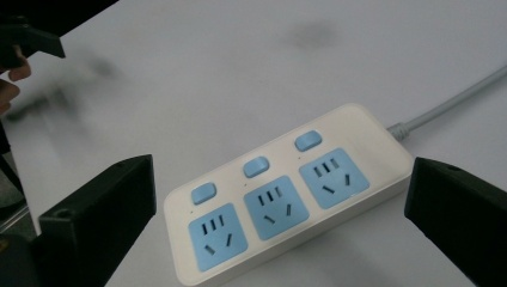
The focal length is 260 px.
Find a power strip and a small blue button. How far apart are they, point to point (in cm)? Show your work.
Power strip: at (273, 199), depth ~ 17.0 cm
Small blue button: at (310, 140), depth ~ 18.7 cm
Offset in the image plane ~ 4.8 cm
Depth offset = 18.7 - 17.0 = 1.7 cm
Straight-line distance = sqrt(offset in the image plane**2 + depth offset**2) = sqrt(4.8**2 + 1.7**2) = 5.1 cm
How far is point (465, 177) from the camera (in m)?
0.072
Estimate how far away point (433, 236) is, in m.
0.080
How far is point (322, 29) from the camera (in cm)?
29.4
